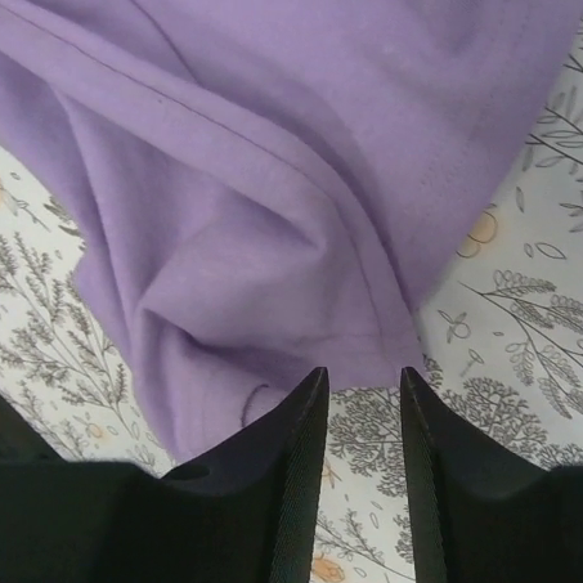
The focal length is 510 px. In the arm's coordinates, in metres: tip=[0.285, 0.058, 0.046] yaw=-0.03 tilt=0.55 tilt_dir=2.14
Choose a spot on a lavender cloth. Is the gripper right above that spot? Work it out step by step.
Lavender cloth: at (273, 167)
Spot straight below the gripper: (389, 339)
Error right in the picture ~ -0.031 m
Error up in the picture ~ 0.058 m
Picture right, in the arm's axes = (cos(yaw), sin(yaw)) = (cos(-0.03), sin(-0.03)) = (1.000, -0.030)
Picture up, in the arm's axes = (-sin(yaw), cos(yaw)) = (0.030, 1.000)
Move = error right * picture right + error up * picture up = -0.031 * (1.000, -0.030) + 0.058 * (0.030, 1.000) = (-0.029, 0.059) m
New position = tip + move = (0.285, 0.058) + (-0.029, 0.059) = (0.256, 0.117) m
Distance to move = sqrt((-0.029)**2 + 0.059**2) = 0.066 m
Lined up (within 0.02 m)? 0.066 >= 0.02, so no
